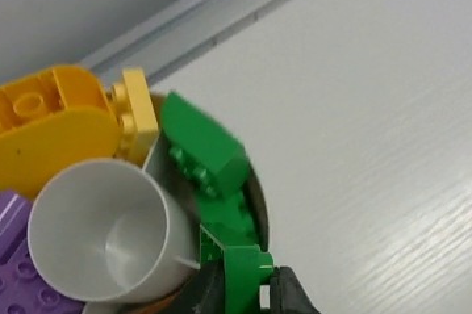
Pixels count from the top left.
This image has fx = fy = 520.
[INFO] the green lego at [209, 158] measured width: 2.6 cm
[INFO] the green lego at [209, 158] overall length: 4.9 cm
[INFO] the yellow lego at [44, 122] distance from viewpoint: 21.0 cm
